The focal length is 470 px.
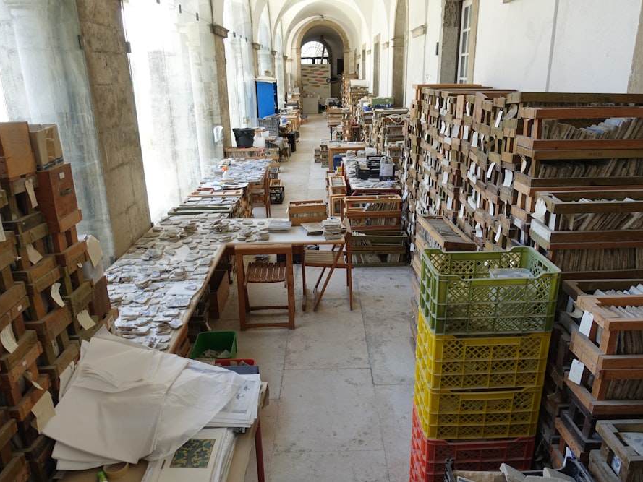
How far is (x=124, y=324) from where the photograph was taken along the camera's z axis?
13.3ft

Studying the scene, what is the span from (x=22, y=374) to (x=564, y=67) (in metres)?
5.04

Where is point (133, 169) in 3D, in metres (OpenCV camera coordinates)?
(-2.49, -0.95, 6.24)

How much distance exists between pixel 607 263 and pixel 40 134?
3.42 m

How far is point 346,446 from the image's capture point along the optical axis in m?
4.00

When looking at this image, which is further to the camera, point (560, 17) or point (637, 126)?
point (560, 17)

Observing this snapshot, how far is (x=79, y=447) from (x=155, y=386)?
0.47 m

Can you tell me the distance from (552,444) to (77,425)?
9.02 feet

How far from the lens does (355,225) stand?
780 centimetres

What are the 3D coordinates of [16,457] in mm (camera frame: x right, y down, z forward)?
(-1460, 1038, 2259)

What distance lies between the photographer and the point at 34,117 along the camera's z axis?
4.59 m

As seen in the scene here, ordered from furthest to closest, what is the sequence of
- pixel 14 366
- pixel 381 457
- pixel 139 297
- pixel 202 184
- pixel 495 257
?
1. pixel 202 184
2. pixel 139 297
3. pixel 381 457
4. pixel 495 257
5. pixel 14 366

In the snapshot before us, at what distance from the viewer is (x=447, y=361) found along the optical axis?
9.18 ft

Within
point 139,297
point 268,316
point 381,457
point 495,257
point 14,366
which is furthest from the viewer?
point 268,316

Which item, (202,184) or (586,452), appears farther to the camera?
(202,184)

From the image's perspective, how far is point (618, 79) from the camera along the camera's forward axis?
362 cm

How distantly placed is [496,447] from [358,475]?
1.20m

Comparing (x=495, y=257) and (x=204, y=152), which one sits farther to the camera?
(x=204, y=152)

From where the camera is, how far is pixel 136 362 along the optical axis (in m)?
2.88

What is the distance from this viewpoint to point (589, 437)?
2.41m

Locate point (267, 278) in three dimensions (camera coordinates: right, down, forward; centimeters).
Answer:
(-68, 48, 598)

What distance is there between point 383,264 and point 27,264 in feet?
19.5

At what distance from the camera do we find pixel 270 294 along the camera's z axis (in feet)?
22.6
